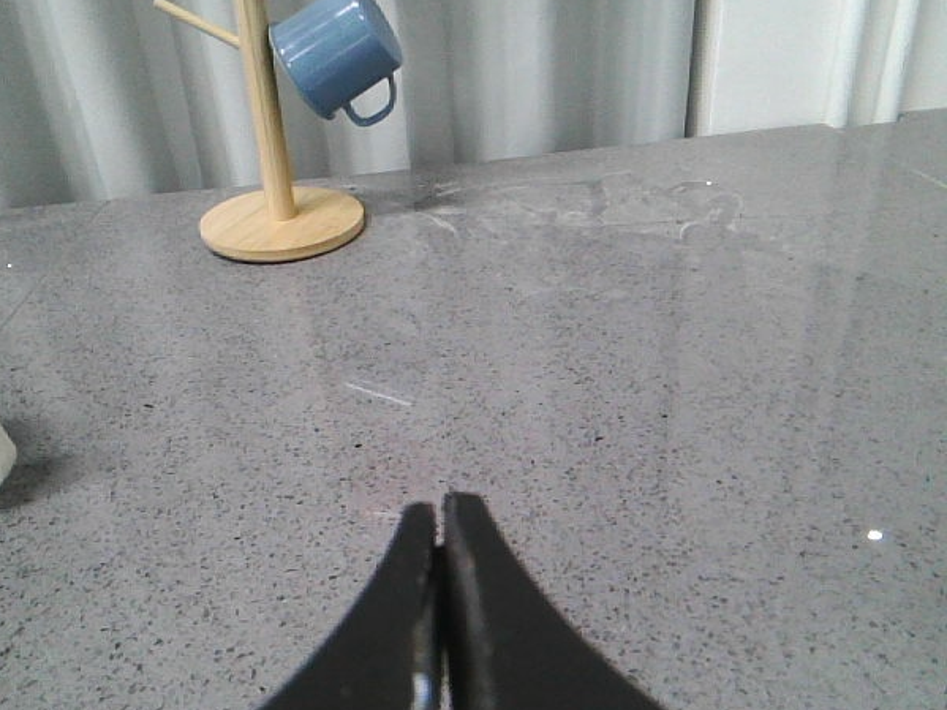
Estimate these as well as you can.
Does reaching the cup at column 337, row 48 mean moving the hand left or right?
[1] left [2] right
[1]

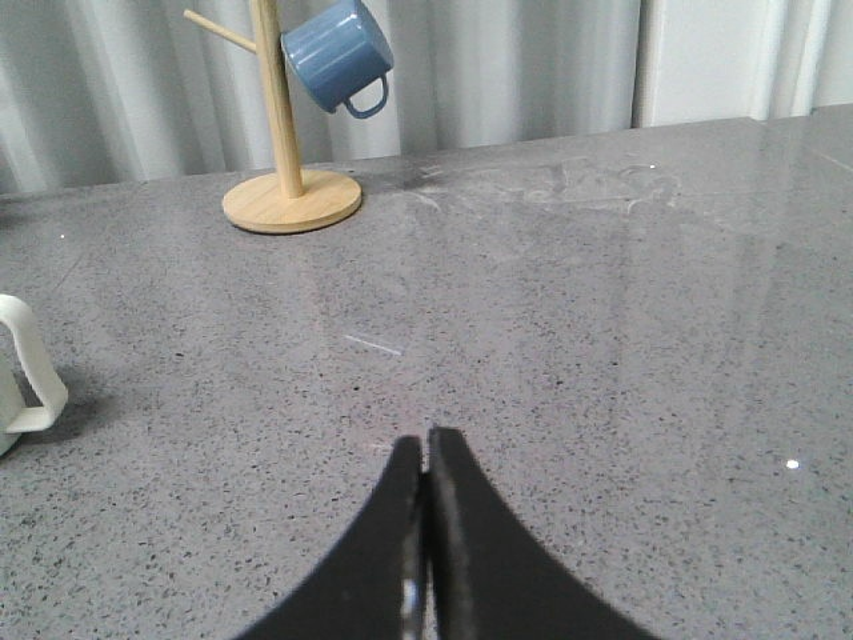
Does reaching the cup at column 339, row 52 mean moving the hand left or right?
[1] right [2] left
[2]

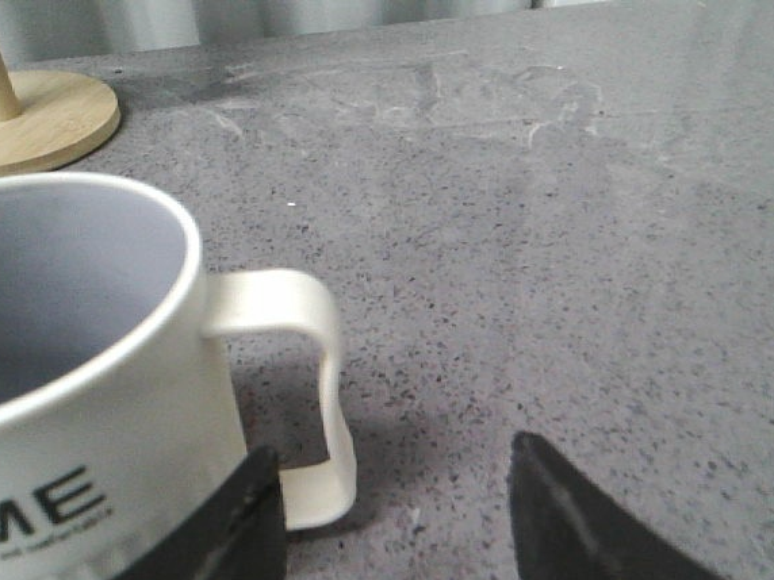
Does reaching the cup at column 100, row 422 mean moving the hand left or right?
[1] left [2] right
[1]

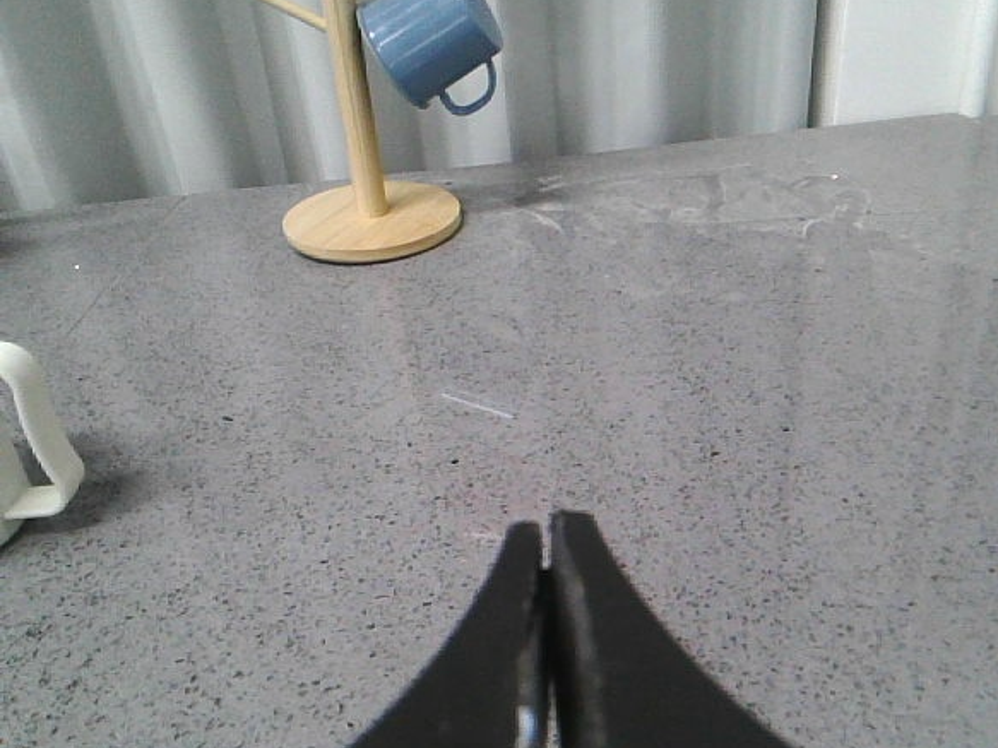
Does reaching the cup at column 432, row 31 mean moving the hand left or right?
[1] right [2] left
[2]

